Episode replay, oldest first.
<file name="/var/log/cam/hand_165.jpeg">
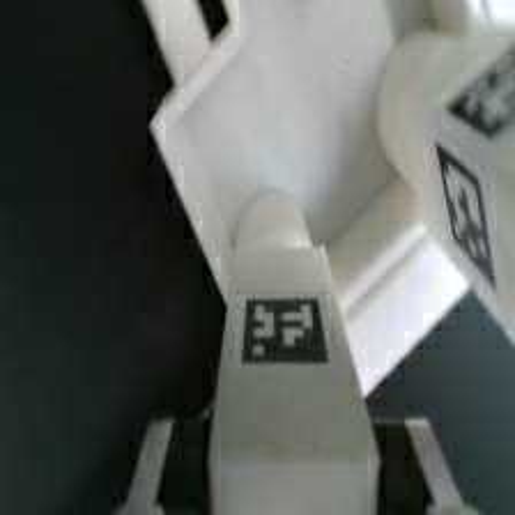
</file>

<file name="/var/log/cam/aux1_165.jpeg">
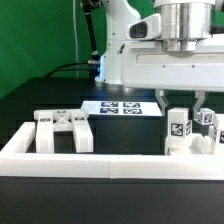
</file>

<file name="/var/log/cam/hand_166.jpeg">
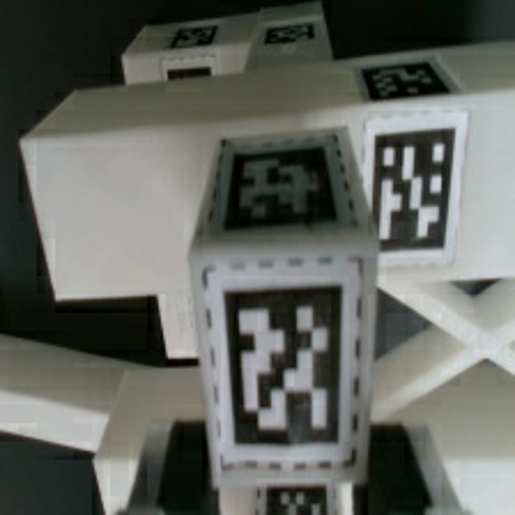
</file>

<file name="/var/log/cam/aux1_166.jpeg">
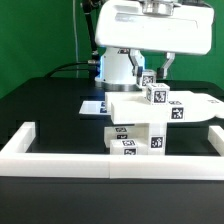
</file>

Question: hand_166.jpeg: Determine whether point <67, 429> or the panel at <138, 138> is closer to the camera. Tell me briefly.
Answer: Closer: the panel at <138, 138>

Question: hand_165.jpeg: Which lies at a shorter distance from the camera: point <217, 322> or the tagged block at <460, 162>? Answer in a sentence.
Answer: That would be the tagged block at <460, 162>.

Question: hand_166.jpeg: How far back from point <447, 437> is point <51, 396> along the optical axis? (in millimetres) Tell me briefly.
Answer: Close to 109 mm.

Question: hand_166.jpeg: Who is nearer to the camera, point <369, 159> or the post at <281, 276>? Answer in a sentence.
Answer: It's the post at <281, 276>.

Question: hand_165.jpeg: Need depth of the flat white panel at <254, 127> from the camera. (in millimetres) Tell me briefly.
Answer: Close to 146 mm.

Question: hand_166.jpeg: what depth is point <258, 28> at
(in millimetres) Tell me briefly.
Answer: Around 164 mm.

